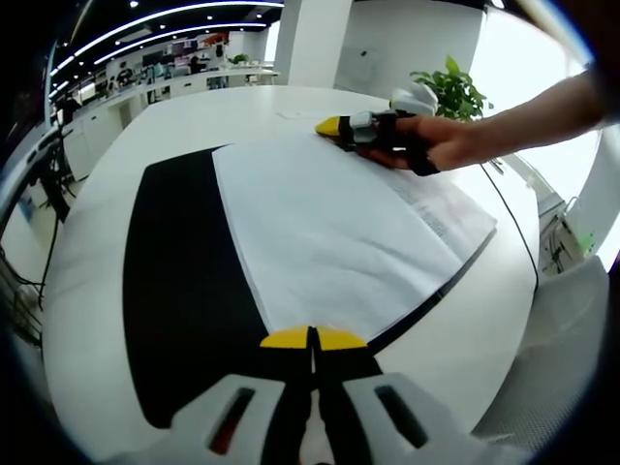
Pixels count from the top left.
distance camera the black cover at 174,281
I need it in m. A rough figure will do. 0.13 m
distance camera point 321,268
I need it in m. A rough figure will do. 0.15 m
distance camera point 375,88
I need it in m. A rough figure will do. 2.38 m
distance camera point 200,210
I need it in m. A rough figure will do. 0.18 m
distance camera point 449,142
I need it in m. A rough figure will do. 0.18 m
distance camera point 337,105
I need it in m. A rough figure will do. 0.59 m
